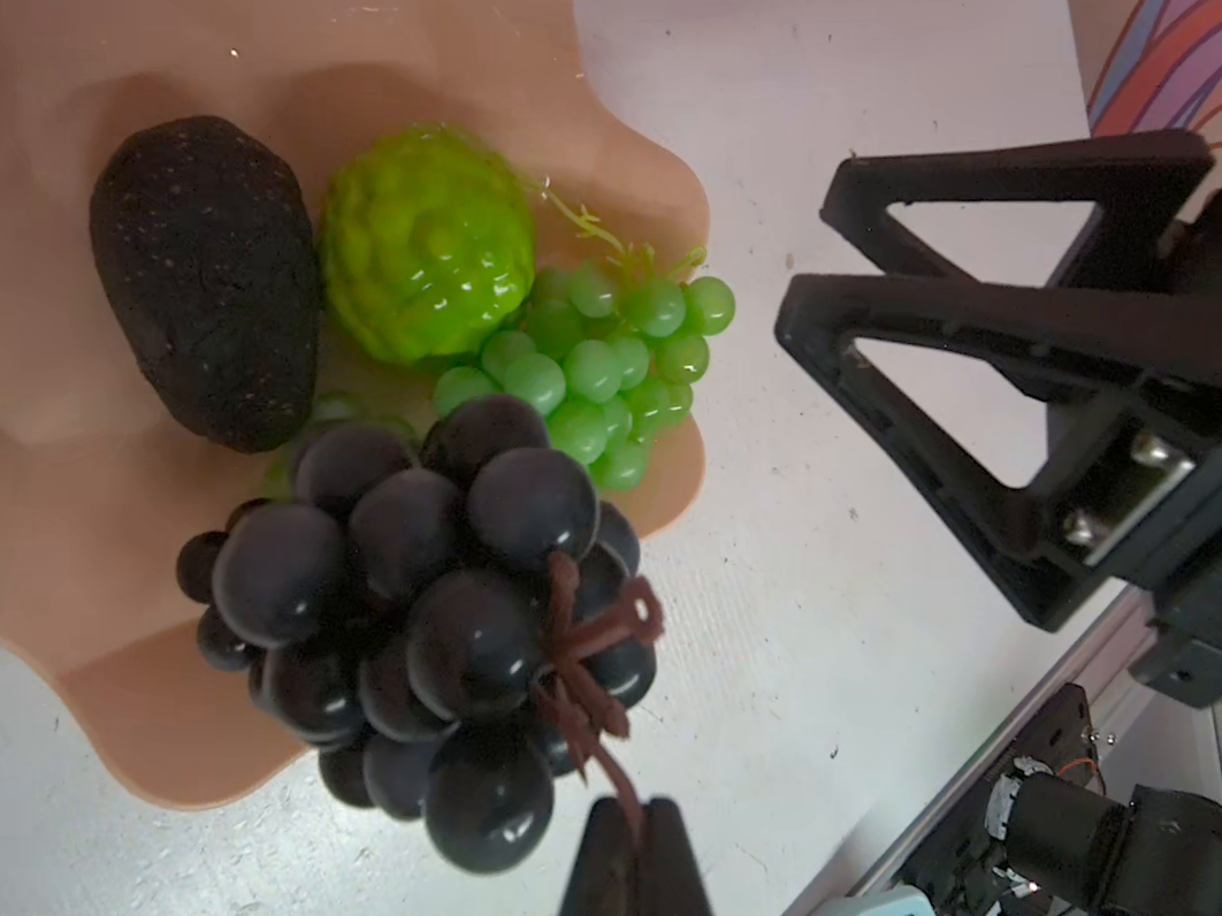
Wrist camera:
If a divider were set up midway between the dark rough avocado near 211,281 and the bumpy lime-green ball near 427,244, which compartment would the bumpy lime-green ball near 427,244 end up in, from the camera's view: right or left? right
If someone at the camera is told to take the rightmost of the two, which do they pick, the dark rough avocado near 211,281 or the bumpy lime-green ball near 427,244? the bumpy lime-green ball
